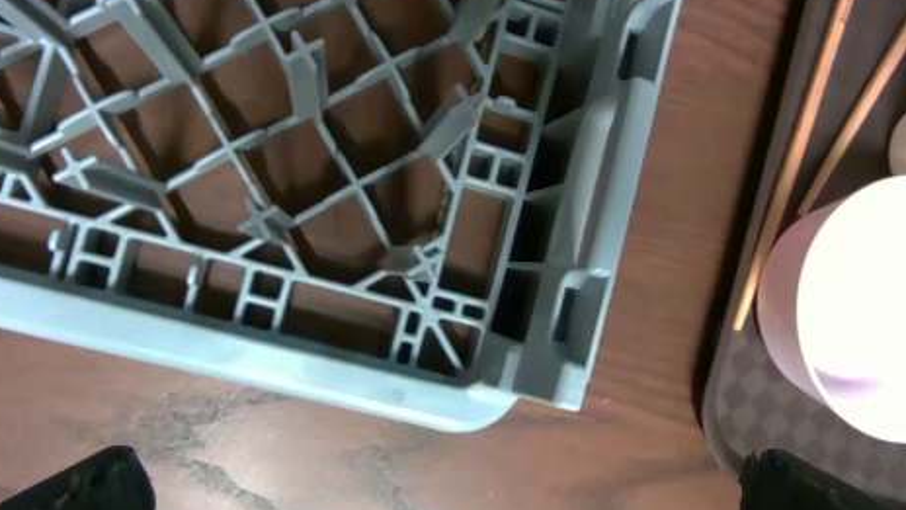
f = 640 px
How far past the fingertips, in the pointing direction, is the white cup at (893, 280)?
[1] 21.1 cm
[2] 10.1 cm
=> [1]
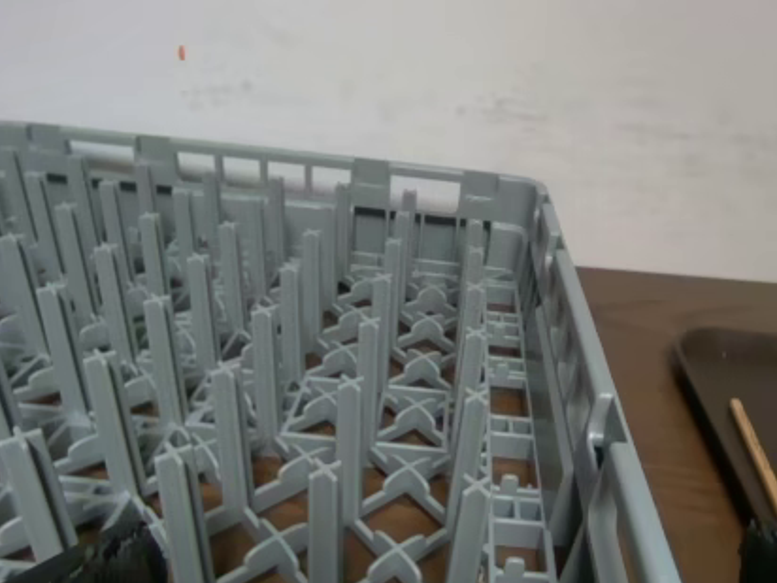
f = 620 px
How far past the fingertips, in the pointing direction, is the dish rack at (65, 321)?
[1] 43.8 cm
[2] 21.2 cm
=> [2]
